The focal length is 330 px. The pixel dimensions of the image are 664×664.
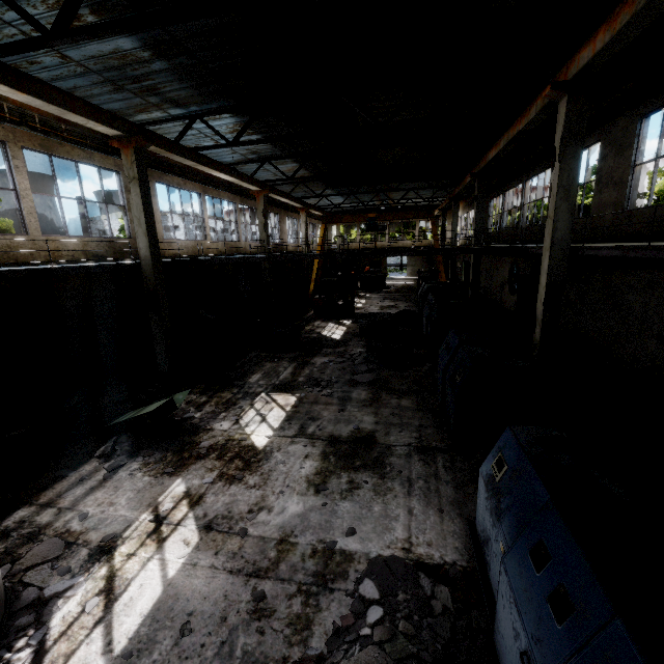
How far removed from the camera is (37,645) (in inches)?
147

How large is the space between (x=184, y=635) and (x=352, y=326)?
15520 millimetres

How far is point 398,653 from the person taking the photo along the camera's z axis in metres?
3.26

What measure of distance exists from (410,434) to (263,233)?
16331 millimetres

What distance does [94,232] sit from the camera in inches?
2242

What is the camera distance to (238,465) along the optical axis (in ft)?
22.3

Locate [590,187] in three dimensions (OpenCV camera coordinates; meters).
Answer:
(21.99, -12.29, 28.20)

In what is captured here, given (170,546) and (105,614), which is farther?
(170,546)

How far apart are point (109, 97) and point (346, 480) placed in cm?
1427

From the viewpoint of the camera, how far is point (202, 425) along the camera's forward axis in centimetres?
839

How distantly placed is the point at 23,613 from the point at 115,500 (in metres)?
1.91

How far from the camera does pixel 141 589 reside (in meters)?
4.33

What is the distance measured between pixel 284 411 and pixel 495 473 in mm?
5788

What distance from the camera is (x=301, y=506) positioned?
18.4ft

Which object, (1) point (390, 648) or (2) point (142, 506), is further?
(2) point (142, 506)

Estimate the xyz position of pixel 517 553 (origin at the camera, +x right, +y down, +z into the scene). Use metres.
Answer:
(1.80, 2.16, 3.23)

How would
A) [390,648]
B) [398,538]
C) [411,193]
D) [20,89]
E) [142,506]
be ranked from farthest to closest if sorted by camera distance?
[411,193] → [20,89] → [142,506] → [398,538] → [390,648]

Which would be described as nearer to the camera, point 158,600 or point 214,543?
point 158,600

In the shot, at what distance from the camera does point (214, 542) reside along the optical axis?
500 centimetres

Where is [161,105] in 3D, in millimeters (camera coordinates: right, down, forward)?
(-6241, -8290, 12141)

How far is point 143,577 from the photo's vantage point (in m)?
4.50

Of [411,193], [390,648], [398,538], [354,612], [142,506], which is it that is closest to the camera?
[390,648]

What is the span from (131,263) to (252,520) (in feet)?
30.8
